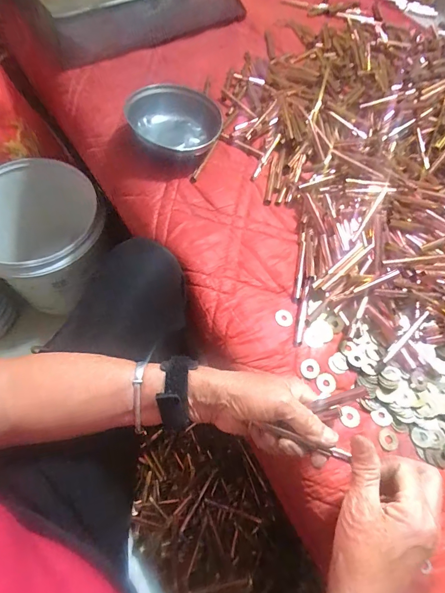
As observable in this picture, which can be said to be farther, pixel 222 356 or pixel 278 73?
pixel 278 73

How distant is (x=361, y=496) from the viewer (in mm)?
282

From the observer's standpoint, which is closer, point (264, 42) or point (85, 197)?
point (264, 42)

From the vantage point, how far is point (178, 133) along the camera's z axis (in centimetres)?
58.1

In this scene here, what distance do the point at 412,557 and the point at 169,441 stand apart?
502 mm

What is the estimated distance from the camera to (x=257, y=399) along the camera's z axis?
322 mm

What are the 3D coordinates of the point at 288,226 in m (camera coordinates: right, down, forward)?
(0.096, -0.101, 0.526)

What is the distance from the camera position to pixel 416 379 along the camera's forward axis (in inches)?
16.52

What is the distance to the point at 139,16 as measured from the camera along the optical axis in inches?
25.59

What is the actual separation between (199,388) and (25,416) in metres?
0.15

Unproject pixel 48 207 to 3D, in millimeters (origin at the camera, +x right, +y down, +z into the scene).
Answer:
(-438, -223, 897)

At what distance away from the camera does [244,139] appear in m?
0.57

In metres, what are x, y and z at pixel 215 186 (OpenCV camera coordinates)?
(-0.010, -0.162, 0.531)

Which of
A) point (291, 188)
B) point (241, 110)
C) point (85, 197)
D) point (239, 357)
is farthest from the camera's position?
point (85, 197)

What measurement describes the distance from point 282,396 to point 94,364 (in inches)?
7.03

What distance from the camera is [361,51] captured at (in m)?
0.67

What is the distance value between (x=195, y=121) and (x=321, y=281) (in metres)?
0.34

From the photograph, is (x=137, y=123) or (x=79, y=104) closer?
(x=137, y=123)

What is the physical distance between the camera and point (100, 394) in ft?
1.08

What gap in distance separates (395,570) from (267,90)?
65.4 centimetres

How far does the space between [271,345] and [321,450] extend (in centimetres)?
13.7

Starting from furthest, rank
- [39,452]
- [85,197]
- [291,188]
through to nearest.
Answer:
[85,197] > [291,188] > [39,452]

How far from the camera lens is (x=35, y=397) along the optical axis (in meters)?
0.31
